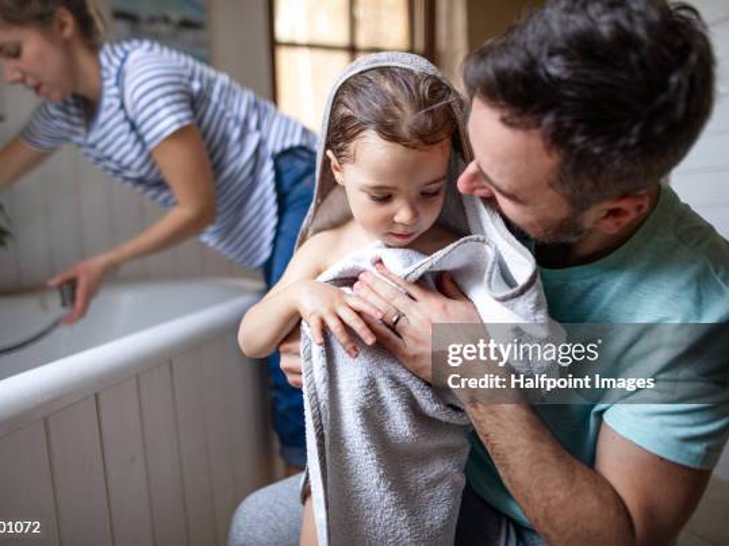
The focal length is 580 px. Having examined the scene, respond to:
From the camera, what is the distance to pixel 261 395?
4.19ft

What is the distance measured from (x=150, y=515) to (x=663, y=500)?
736mm

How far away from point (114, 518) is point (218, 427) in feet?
1.02

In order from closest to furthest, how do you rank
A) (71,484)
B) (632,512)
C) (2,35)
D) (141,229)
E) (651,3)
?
(651,3) < (632,512) < (71,484) < (2,35) < (141,229)

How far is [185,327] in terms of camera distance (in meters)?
1.04

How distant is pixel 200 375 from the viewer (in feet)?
3.52

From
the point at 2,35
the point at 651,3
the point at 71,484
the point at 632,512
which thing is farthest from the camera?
the point at 2,35

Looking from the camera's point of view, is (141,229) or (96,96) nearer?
(96,96)

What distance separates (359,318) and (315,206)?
0.20 meters

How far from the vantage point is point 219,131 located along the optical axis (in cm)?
114

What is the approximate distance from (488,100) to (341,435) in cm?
35

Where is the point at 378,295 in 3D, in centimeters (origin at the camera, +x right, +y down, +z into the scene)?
(1, 2, 58)

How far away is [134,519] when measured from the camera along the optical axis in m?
0.87

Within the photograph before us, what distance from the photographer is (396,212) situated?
2.01 ft

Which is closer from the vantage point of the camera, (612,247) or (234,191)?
(612,247)

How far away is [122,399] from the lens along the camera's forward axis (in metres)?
0.85

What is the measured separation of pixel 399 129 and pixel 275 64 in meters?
1.63

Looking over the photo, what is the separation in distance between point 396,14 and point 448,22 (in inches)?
12.5

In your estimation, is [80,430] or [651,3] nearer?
[651,3]

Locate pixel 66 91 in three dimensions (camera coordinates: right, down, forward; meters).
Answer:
(-0.59, -0.36, 1.14)

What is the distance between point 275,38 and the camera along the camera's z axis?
2.04 metres

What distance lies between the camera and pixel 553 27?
1.39 feet

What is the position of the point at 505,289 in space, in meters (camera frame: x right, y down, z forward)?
(0.13, 0.02, 0.54)
